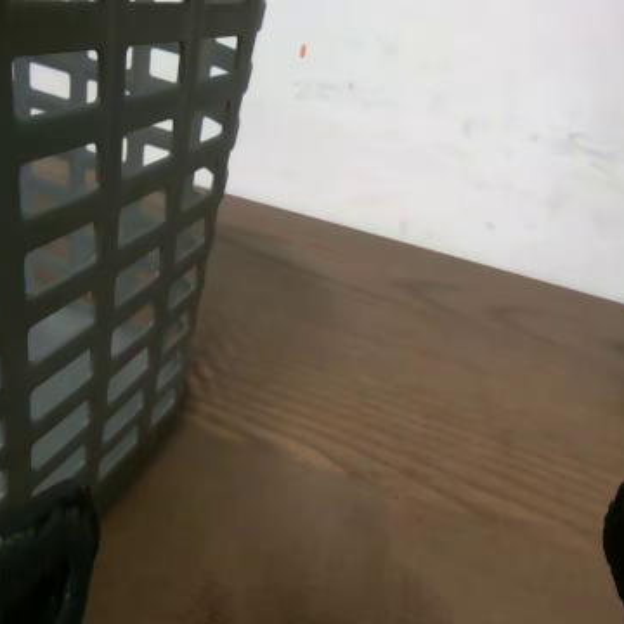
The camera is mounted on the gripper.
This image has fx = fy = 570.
The gripper should point straight at the large grey slatted basket at (2,214). How far must it move in each in-plane direction (centimeters)? Answer: 7.8 centimeters left, 3.6 centimeters up.
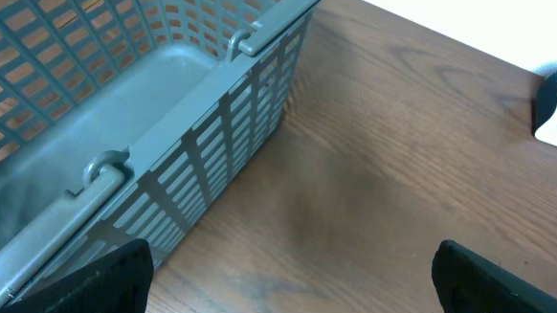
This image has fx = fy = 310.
The gripper should point straight at the large grey slatted basket at (161,127). How far must it move in each in-plane direction (centimeters)? Answer: 6.6 centimeters left, 1.1 centimeters up.
